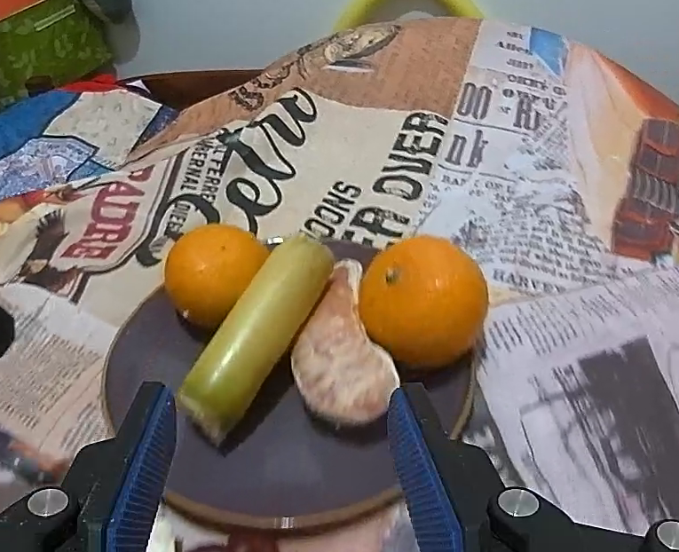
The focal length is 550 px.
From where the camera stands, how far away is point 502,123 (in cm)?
50.3

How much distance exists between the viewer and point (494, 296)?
32.1cm

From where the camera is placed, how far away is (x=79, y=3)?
56.25 inches

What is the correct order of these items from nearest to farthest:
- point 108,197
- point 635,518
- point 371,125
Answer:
point 635,518
point 108,197
point 371,125

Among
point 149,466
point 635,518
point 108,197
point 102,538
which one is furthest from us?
point 108,197

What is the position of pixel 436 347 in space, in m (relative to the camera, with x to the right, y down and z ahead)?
(0.046, 0.034, 0.256)

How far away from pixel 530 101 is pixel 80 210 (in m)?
0.441

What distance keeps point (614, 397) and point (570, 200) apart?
0.636 ft

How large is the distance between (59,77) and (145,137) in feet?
2.525

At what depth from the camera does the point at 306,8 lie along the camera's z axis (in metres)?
1.424

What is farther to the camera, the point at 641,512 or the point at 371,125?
the point at 371,125

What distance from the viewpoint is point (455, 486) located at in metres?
0.085

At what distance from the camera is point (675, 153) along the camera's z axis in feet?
1.533

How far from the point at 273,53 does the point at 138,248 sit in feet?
4.382

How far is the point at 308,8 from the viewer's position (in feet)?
4.666

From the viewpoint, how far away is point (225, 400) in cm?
24.1

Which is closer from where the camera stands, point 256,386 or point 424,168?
point 256,386

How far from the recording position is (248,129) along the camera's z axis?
0.483m

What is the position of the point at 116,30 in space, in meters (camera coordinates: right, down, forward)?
(-0.727, -0.824, 1.595)

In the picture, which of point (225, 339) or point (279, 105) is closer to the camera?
point (225, 339)

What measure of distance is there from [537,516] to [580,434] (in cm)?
19.8

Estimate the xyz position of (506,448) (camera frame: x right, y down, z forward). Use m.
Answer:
(0.081, 0.082, 0.247)

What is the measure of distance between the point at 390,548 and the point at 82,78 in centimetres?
175.8
